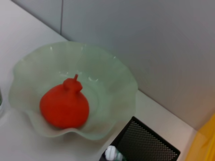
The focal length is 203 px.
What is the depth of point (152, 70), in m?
0.414
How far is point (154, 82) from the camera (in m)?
0.429
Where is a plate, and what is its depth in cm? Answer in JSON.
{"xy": [111, 90], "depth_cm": 41.9}
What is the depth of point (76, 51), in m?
0.423
